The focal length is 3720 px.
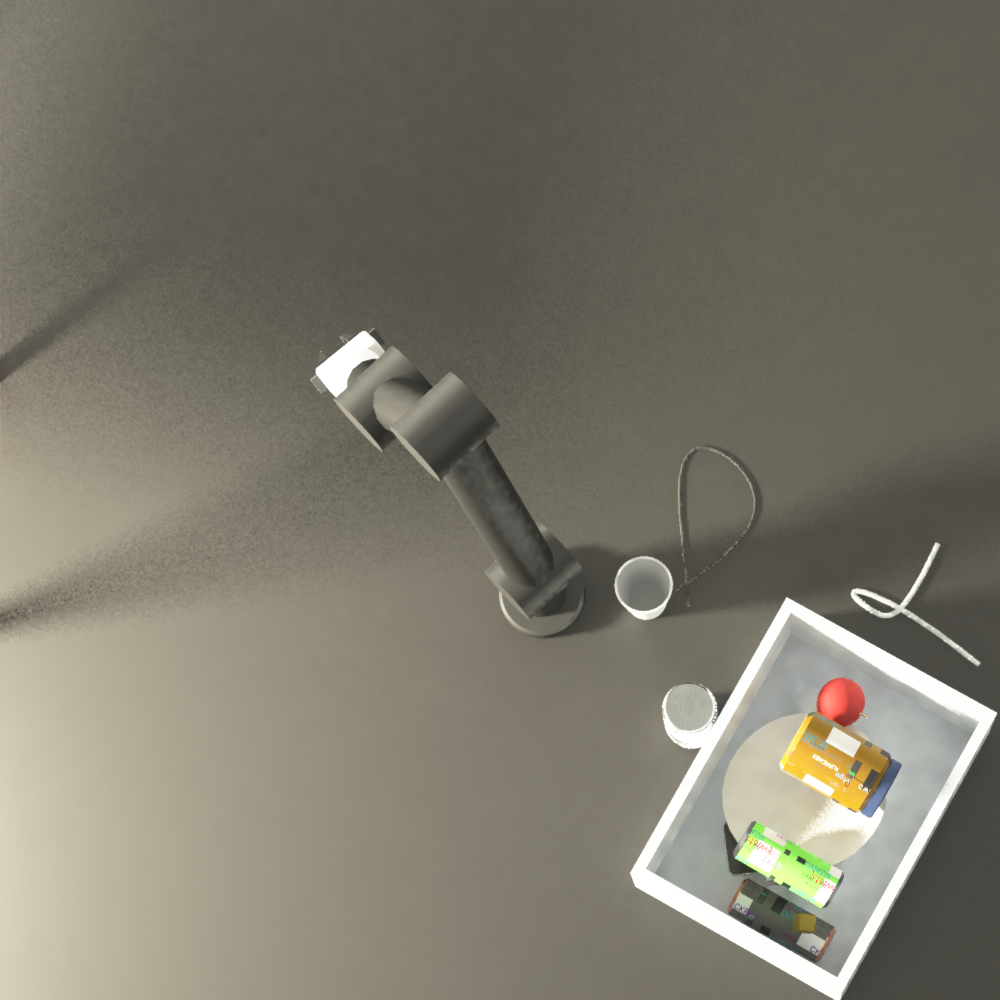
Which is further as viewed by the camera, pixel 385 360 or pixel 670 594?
pixel 670 594

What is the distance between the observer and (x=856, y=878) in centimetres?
479.4

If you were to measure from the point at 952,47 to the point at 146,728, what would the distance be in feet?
4.632

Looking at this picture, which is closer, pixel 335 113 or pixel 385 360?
pixel 385 360

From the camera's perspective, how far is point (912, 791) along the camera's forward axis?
4811mm

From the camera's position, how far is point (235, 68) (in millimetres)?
5079

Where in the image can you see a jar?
(689, 714)

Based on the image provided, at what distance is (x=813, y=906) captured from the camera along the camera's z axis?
15.718 ft

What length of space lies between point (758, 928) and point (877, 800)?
0.844 ft

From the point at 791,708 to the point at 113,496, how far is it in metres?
0.945

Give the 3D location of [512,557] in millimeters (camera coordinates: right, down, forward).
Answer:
(15, 70, 4563)

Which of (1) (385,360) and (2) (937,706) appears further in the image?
(2) (937,706)

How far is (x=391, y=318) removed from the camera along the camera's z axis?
4.992 m

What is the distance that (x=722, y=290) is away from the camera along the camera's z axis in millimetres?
4966

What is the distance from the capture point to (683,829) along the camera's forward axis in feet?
15.823

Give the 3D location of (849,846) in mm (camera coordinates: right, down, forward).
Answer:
(440, 436, 4684)

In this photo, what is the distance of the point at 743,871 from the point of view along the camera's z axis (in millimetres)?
4798

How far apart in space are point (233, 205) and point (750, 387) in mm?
744
